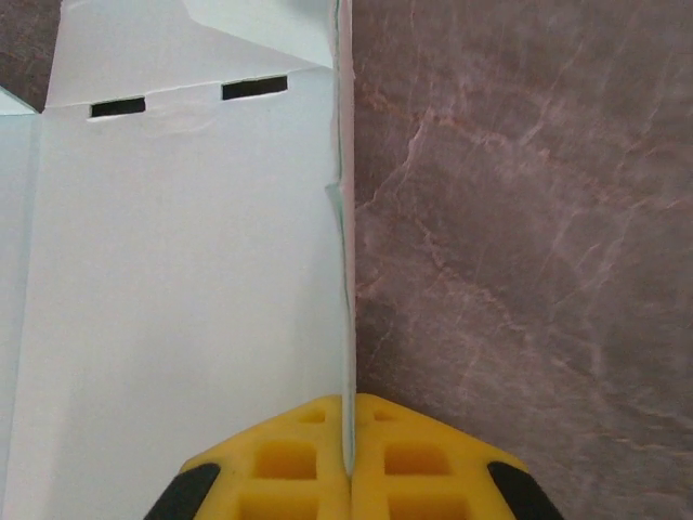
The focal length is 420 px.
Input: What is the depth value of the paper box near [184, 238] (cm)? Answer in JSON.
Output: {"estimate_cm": 12.6}
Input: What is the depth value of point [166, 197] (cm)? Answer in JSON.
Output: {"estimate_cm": 12.9}
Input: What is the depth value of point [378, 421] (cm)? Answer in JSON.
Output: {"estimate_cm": 7.7}
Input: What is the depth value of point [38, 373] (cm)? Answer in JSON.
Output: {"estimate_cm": 12.2}
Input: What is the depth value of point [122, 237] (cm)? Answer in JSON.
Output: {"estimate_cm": 12.7}
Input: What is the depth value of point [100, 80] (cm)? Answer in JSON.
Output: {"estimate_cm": 13.9}
